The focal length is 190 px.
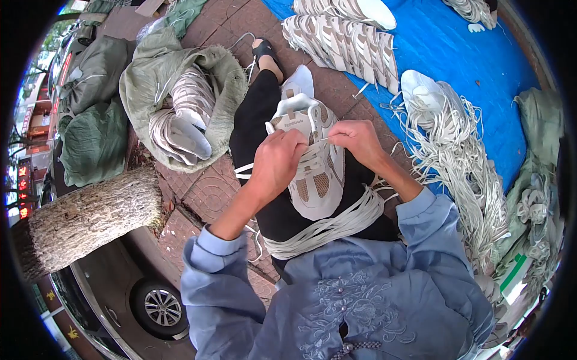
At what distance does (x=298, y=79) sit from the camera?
2.016 feet

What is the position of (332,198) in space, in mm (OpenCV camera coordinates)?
(79, 33, 323)

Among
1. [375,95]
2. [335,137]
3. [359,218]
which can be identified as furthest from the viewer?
[375,95]

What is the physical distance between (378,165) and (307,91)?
479mm

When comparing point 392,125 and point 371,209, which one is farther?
point 392,125

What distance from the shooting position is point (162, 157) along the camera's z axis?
2.060 feet

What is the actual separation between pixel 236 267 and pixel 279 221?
14.1 cm

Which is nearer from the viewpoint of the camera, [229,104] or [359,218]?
[359,218]

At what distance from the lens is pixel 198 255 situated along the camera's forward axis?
25.1 cm

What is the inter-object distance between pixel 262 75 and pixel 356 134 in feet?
1.355

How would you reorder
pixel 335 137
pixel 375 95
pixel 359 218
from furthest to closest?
pixel 375 95
pixel 359 218
pixel 335 137

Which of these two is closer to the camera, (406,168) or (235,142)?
(235,142)

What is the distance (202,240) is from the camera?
0.839 ft

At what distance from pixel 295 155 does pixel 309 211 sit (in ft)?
0.388

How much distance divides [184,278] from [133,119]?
2.442ft

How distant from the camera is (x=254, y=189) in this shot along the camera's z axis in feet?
0.833

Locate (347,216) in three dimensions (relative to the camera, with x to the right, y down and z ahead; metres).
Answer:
(0.117, 0.072, 0.350)

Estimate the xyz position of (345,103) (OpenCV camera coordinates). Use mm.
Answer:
(213, -291, 632)

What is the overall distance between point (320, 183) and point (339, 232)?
0.114 meters

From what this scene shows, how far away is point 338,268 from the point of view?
0.336 metres

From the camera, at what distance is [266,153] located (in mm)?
248

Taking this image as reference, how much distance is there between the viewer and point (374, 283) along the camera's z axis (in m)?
0.206

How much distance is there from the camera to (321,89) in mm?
635
